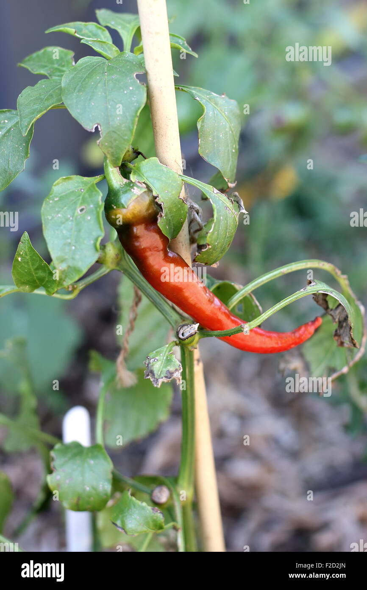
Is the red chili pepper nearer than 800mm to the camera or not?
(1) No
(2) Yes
(2) Yes
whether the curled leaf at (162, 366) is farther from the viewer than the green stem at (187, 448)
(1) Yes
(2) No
(2) No
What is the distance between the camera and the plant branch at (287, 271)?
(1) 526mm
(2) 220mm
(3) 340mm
(3) 340mm
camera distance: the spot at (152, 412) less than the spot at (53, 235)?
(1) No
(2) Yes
(1) No
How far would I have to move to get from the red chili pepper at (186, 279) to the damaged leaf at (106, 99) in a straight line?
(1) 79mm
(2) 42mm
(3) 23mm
(1) 79mm
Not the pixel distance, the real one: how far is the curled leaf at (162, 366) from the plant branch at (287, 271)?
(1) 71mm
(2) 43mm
(1) 71mm
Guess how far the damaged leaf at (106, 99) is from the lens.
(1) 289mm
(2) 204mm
(1) 289mm
